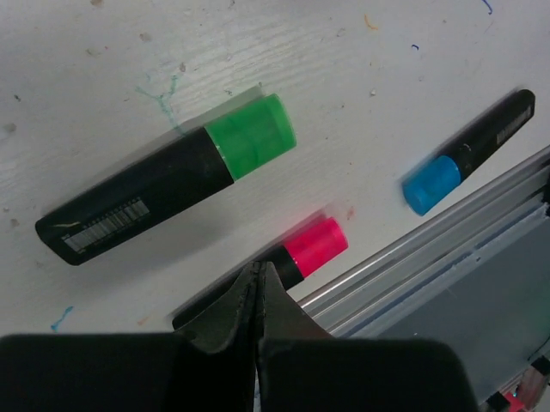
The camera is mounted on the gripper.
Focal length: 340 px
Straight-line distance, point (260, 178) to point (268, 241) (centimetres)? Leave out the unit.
4.0

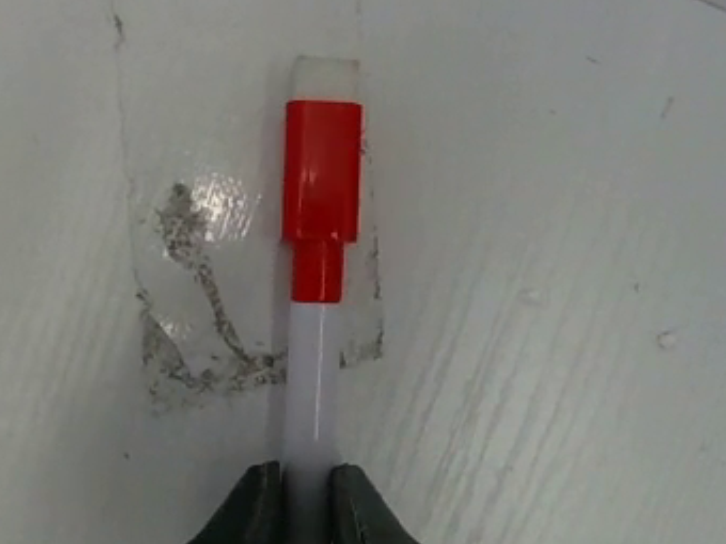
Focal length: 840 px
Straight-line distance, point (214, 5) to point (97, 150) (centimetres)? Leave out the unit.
3.4

